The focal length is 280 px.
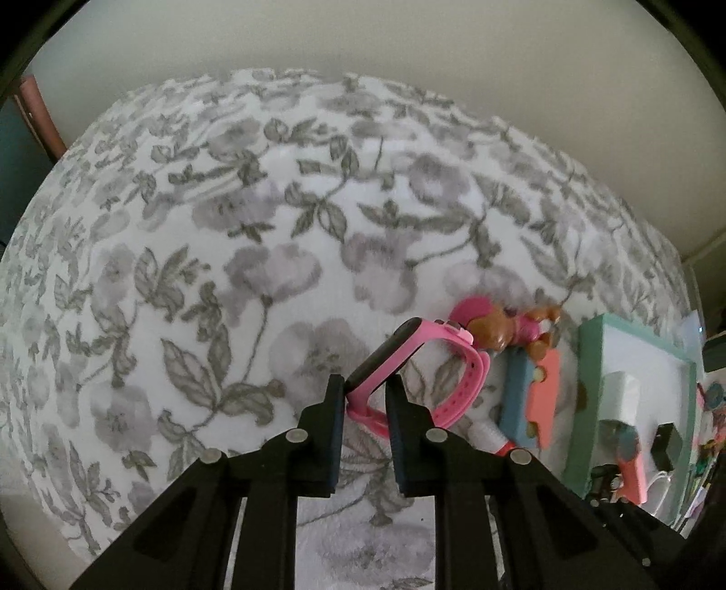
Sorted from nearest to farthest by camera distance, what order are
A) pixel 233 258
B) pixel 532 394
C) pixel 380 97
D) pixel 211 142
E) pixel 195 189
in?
pixel 532 394 → pixel 233 258 → pixel 195 189 → pixel 211 142 → pixel 380 97

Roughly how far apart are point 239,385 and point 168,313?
0.257 feet

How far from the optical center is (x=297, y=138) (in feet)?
0.76

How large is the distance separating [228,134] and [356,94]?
6.35 inches

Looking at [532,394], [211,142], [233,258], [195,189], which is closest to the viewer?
[532,394]

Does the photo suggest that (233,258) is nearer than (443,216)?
Yes

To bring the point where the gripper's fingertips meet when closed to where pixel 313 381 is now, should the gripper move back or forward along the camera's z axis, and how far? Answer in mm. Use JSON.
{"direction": "forward", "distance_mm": 32}

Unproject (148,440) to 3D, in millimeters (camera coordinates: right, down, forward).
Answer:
(-148, 89, 136)

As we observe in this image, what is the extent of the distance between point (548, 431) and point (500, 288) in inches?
4.38

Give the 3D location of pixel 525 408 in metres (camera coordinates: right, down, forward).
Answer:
(0.103, 0.061, 0.148)

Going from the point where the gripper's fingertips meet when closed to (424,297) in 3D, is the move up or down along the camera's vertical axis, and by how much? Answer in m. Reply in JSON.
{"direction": "up", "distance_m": 0.044}

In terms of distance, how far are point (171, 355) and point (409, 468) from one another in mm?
171

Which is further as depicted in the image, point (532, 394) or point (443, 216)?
point (443, 216)

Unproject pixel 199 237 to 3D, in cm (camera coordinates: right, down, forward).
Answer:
(-12.7, -5.8, 18.6)

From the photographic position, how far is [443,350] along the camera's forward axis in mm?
175

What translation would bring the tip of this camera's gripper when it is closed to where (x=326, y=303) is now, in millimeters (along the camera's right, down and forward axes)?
(-23, -40, 49)

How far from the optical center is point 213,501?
48mm

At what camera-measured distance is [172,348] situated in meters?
0.16

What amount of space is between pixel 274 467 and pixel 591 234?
1.152ft

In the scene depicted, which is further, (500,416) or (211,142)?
(211,142)

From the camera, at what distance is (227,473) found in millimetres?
60

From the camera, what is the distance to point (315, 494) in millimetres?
63

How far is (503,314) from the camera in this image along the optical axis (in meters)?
0.15

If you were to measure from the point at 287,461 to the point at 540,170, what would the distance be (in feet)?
1.19

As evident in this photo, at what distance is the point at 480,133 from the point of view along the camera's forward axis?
0.26 metres

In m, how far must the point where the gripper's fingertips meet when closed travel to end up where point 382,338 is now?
0.05

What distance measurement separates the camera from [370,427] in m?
0.12
